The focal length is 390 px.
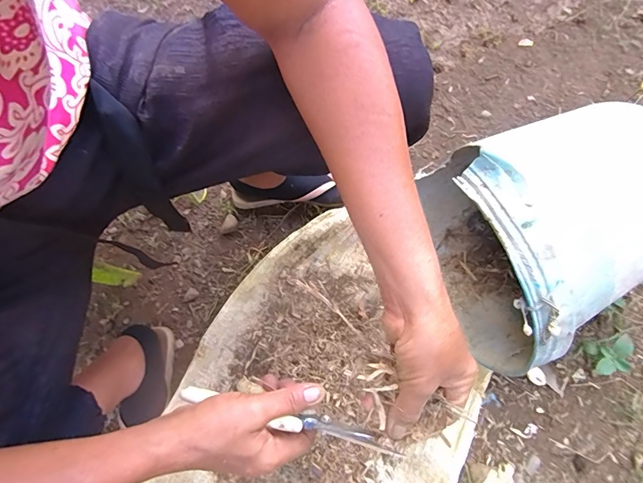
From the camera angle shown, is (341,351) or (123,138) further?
(341,351)

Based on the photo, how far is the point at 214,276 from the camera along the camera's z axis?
2.307 feet

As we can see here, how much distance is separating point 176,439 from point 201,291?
0.438m

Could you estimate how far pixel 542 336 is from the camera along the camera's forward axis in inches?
16.18

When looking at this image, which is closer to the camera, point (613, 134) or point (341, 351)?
point (613, 134)

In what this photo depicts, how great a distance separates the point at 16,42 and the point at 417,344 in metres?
0.293

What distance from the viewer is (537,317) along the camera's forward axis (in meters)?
0.402

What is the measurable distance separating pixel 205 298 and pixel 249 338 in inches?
4.36

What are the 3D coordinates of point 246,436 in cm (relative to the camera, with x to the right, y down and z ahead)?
(-5.5, 14.2, 28.5)

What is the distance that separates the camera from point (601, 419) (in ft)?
2.022

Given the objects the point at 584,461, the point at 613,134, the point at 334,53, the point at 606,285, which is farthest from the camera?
the point at 584,461

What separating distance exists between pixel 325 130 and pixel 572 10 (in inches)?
34.11

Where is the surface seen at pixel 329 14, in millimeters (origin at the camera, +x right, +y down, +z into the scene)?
(5, -141, 240)

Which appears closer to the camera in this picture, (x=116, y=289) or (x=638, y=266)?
(x=638, y=266)

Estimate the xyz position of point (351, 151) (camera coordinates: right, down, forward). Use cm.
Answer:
(2.1, -6.1, 26.1)

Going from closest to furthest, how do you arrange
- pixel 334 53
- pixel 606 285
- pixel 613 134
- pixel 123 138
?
1. pixel 334 53
2. pixel 123 138
3. pixel 606 285
4. pixel 613 134

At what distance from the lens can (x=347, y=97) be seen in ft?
0.823

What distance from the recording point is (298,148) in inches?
14.15

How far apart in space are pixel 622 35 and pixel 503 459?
0.873 m

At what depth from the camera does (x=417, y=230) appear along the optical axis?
26.5 centimetres

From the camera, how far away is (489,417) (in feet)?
2.037

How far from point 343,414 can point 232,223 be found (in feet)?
1.230

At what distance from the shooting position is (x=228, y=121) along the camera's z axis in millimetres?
344
